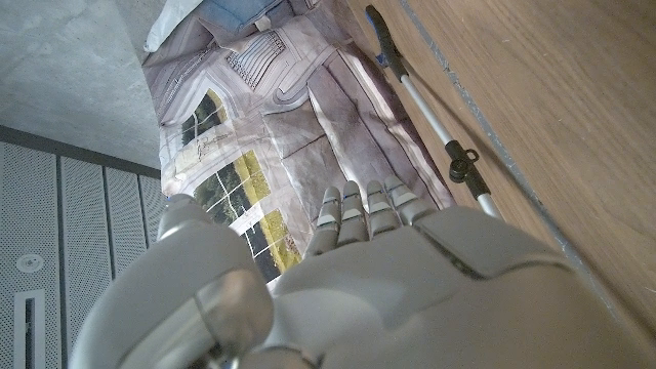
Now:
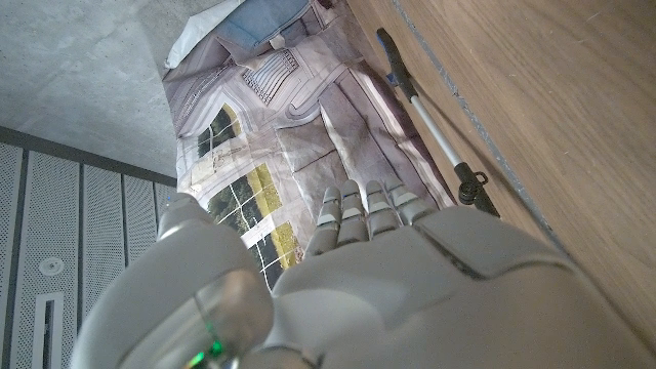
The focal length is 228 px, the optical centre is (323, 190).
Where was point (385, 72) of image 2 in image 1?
[375, 53]
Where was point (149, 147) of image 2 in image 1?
[131, 137]
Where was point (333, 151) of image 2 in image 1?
[322, 136]
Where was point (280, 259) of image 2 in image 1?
[270, 247]
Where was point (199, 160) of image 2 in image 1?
[183, 148]
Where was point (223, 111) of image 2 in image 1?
[208, 97]
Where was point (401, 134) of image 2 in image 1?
[391, 118]
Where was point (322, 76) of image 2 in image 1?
[310, 58]
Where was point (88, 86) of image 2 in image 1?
[60, 71]
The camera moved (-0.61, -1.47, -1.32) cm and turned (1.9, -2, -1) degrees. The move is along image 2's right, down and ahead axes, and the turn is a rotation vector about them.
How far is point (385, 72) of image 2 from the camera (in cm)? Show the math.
Match in image 1: (375, 53)
Lens distortion: small, but non-square pixels can throw off triangulation
Depth by eye ≈ 68.0 cm
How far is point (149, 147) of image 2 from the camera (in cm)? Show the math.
Match in image 1: (131, 137)
Lens distortion: small
Without the rotation = (131, 137) rotated by (-1.9, 2, 1) degrees = (146, 143)
Disparity in y = 143 − 147 = -4 px, too small to triangulate
Depth by eye ≈ 140.1 cm
